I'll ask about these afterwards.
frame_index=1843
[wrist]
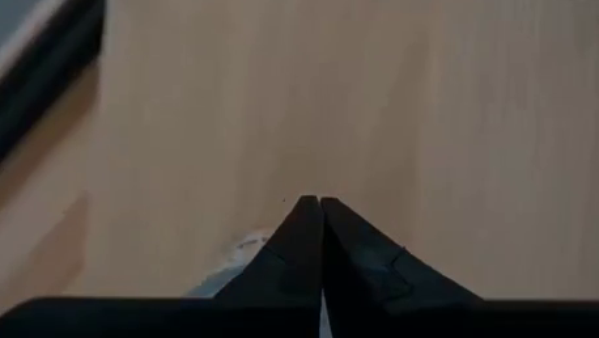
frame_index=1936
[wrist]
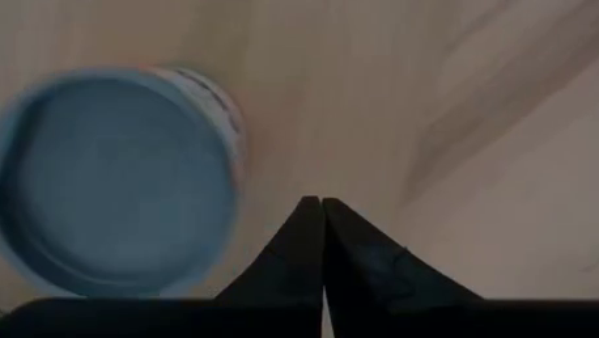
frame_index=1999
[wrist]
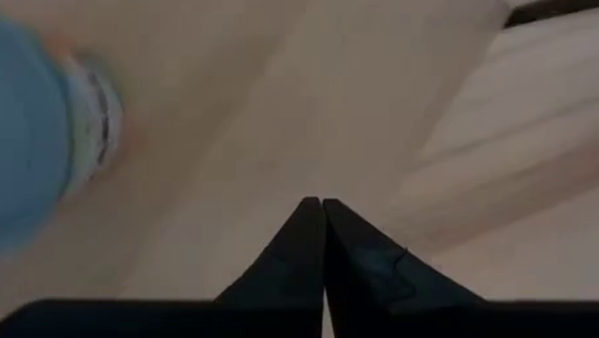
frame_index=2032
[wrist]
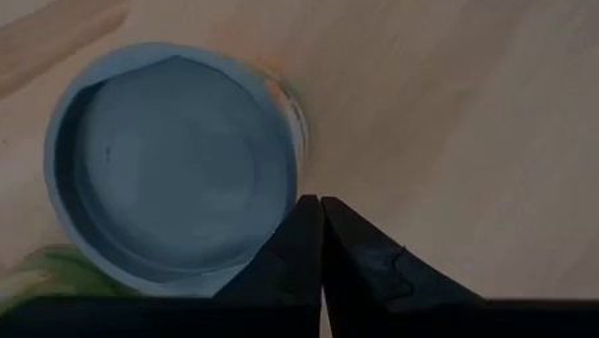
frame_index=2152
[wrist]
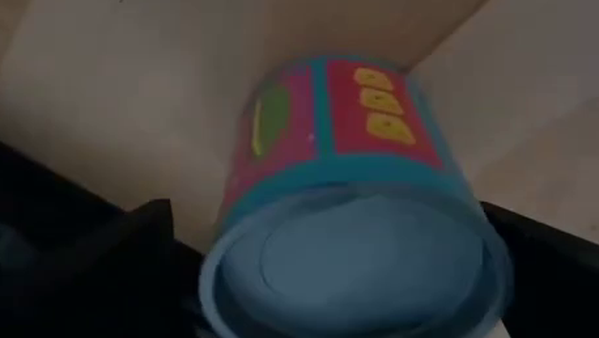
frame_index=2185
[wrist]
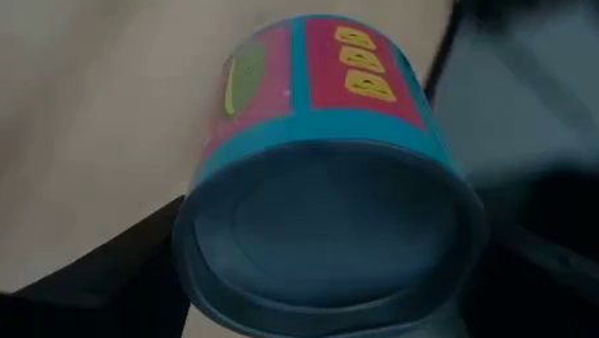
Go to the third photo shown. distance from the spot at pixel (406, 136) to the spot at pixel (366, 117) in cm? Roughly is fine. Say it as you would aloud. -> two centimetres
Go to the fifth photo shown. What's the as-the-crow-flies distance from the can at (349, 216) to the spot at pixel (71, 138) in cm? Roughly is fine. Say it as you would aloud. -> eleven centimetres
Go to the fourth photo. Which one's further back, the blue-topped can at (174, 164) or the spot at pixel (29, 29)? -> the spot at pixel (29, 29)
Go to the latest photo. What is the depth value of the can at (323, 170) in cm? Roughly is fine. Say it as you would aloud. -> eight centimetres
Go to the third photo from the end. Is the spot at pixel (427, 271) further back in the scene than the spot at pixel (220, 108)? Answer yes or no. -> no
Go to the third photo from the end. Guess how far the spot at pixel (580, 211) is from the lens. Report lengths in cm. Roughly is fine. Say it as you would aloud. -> fifteen centimetres
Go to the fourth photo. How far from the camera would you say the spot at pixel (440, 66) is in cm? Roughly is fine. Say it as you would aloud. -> fifteen centimetres
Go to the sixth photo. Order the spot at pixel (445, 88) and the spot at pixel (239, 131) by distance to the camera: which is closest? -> the spot at pixel (239, 131)
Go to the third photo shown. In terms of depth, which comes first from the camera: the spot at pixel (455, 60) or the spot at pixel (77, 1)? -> the spot at pixel (77, 1)
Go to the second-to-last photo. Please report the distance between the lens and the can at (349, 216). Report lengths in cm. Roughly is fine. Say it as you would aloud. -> nine centimetres
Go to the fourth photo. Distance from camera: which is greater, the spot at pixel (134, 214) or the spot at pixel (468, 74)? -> the spot at pixel (468, 74)
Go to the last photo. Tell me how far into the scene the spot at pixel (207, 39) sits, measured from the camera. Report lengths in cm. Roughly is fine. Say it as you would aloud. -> thirty-eight centimetres
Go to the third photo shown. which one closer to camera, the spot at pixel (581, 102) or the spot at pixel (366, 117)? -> the spot at pixel (366, 117)
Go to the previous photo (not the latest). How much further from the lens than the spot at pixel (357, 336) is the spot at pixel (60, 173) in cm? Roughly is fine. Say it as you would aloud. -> four centimetres
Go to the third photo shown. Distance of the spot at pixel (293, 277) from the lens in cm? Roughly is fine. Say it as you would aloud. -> seven centimetres
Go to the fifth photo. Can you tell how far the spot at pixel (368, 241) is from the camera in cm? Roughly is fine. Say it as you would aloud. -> nine centimetres
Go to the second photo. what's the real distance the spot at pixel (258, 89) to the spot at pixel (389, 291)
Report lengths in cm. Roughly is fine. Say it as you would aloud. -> eleven centimetres
